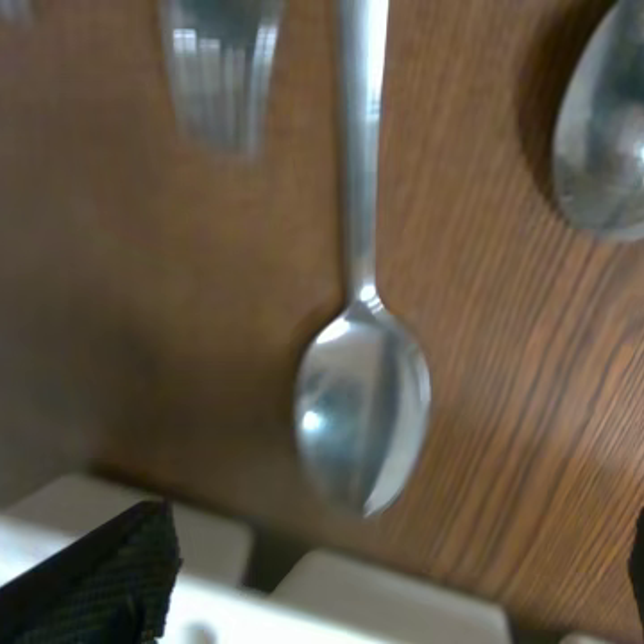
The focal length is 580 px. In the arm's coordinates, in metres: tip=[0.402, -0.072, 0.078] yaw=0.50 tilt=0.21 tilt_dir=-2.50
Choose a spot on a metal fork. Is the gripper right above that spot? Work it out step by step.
Metal fork: pixel (219, 33)
Going straight down, the gripper lands at: (460, 314)
Gap right in the image: about -0.064 m
Gap up in the image: about 0.074 m
Image right, in the arm's axes = (cos(yaw), sin(yaw)) = (cos(0.50), sin(0.50)) = (0.878, 0.479)
Image up, in the arm's axes = (-sin(yaw), cos(yaw)) = (-0.479, 0.878)
Move = gap right * image right + gap up * image up = -0.064 * (0.878, 0.479) + 0.074 * (-0.479, 0.878) = (-0.092, 0.034) m
Target = tip + move = (0.402, -0.072) + (-0.092, 0.034) = (0.310, -0.038) m
Distance to move = sqrt((-0.092)^2 + 0.034^2) = 0.098 m
Lined up (within 0.02 m)? 0.098 >= 0.02, so no
